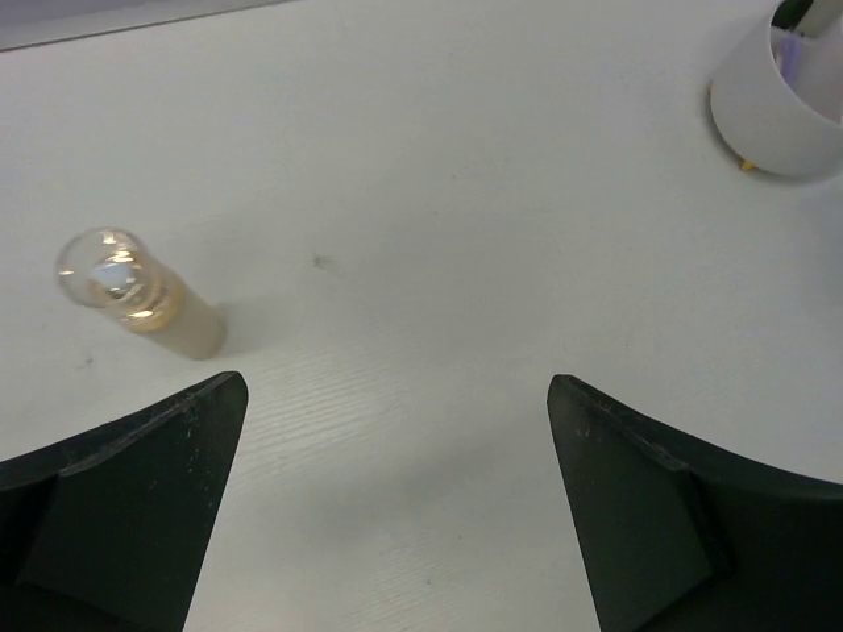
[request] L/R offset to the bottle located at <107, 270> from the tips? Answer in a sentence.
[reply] The side-to-side move that centers the gripper on the bottle located at <107, 270> is 14.6cm left.
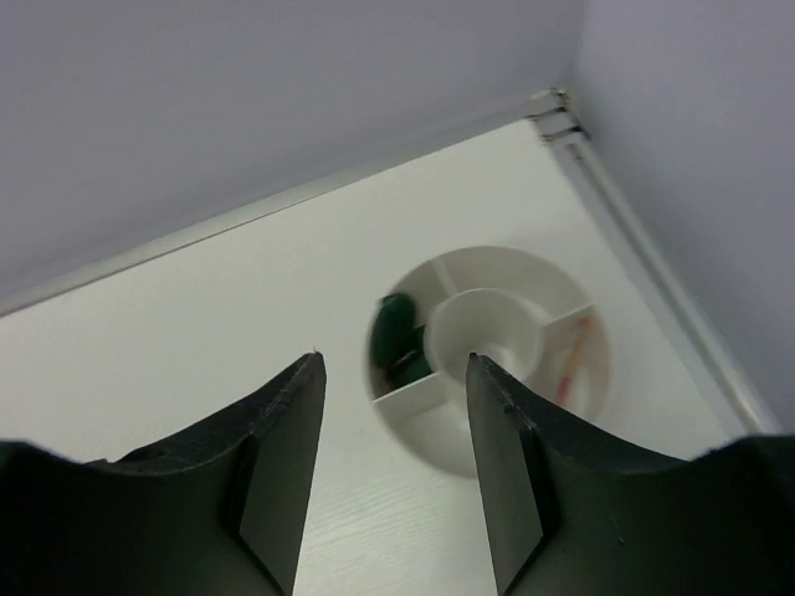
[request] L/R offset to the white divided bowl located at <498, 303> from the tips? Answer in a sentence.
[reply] The side-to-side move that centers the gripper on the white divided bowl located at <498, 303> is 6.0cm right.
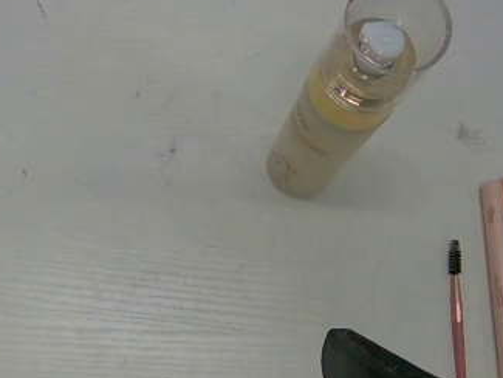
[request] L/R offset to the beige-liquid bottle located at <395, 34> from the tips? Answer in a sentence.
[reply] The side-to-side move that centers the gripper on the beige-liquid bottle located at <395, 34> is 9.3cm right.
